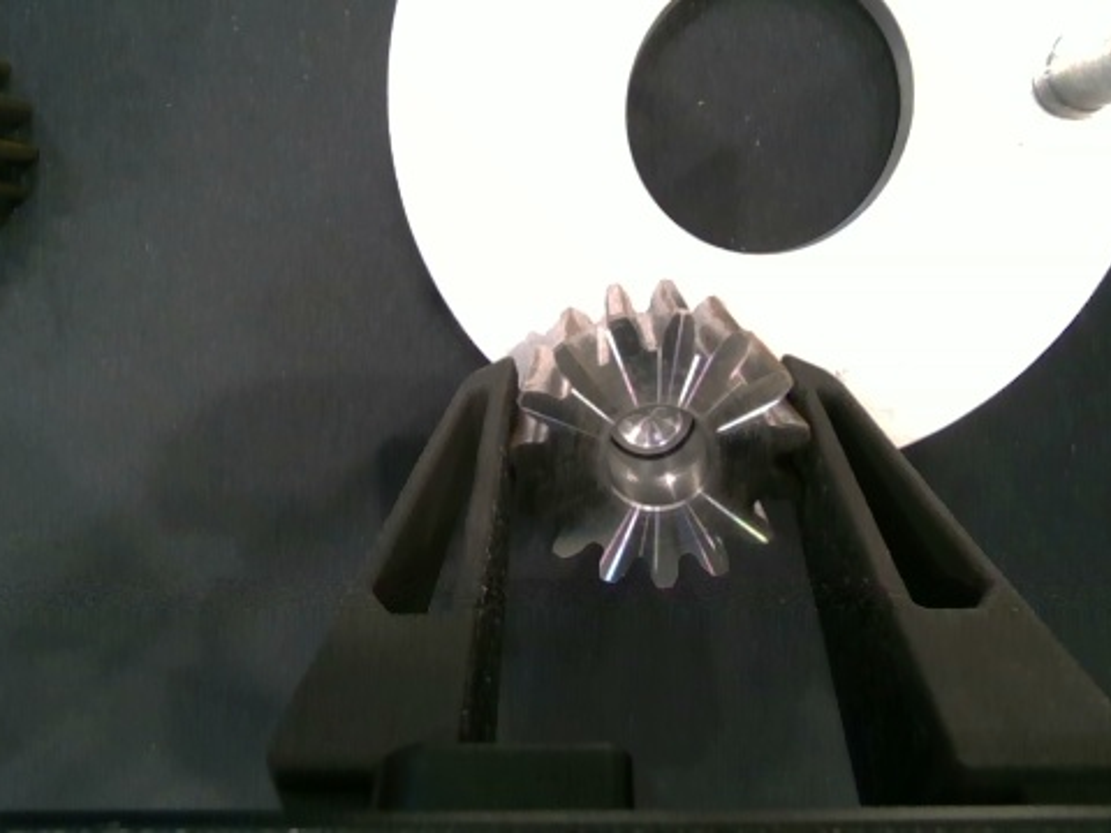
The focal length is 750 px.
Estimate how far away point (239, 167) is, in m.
0.149
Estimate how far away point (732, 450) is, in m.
0.105
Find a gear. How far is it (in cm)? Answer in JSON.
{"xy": [660, 424], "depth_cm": 10.5}
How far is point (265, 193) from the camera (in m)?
0.150
